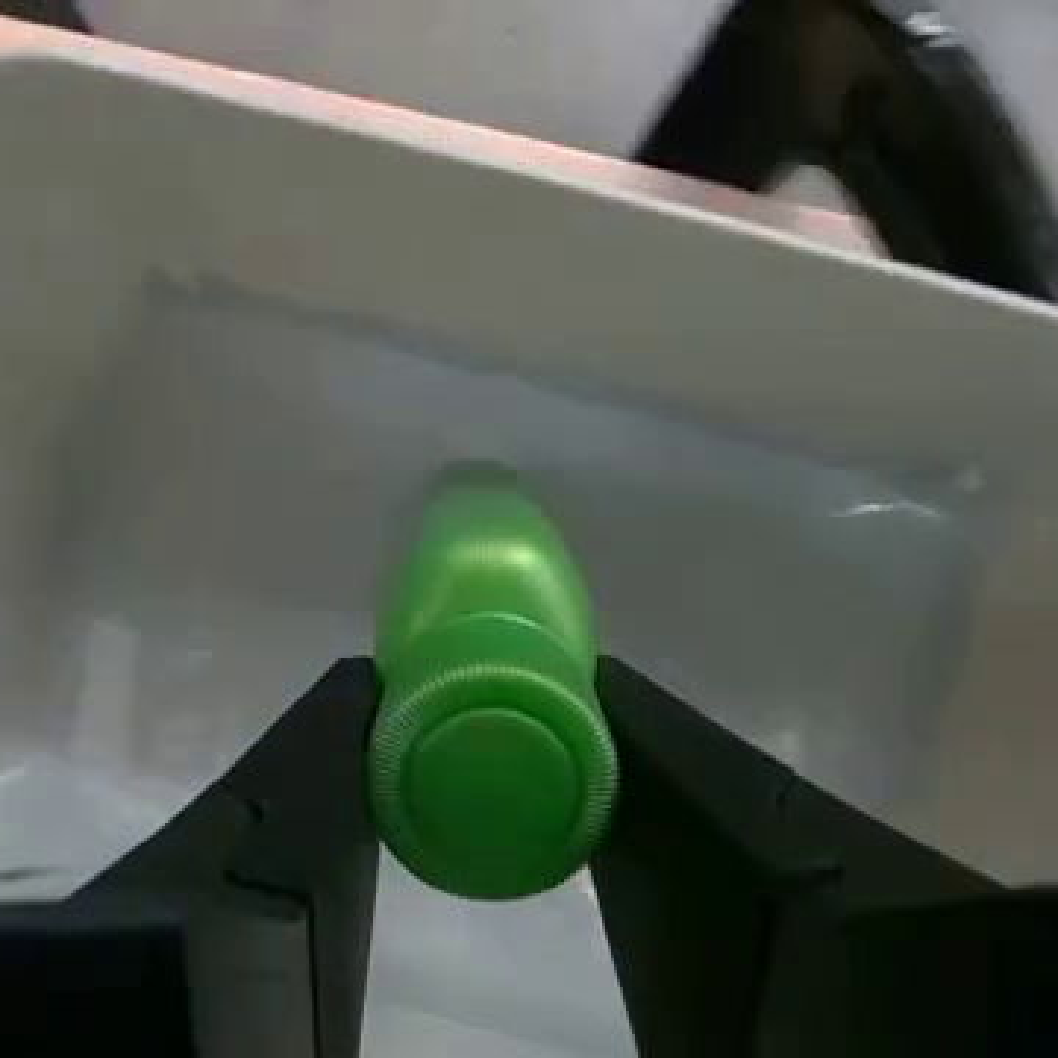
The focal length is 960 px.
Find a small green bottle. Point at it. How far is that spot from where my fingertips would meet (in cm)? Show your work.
Where the fingertips would meet: pixel (487, 690), depth ≈ 10.9 cm
Small green bottle: pixel (486, 662), depth ≈ 8.6 cm
Forward = object depth − fingertip depth = 8.6 − 10.9 = -2.3 cm
Right of the fingertips ≈ -0.2 cm
Down from the fingertips ≈ -0.6 cm
Distance = √(forward² + right² + down²) = √((-2.3)² + (-0.2)² + (-0.6)²) = 2.4 cm
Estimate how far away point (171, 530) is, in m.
0.184
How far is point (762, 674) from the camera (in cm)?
18.4
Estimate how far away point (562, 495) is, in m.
0.185
